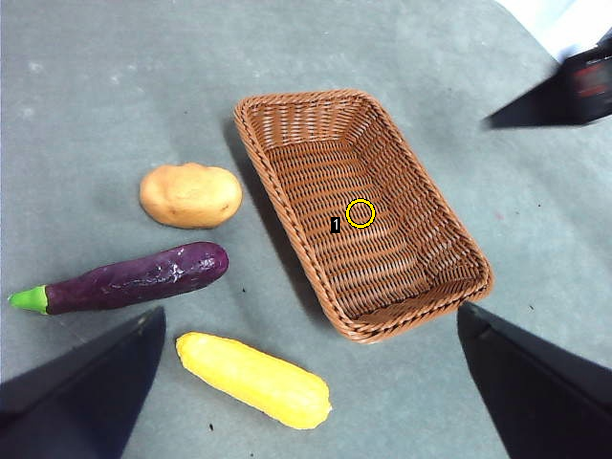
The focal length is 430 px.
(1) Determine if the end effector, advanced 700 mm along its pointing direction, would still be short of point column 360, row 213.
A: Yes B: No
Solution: B
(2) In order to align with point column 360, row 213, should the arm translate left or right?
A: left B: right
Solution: B
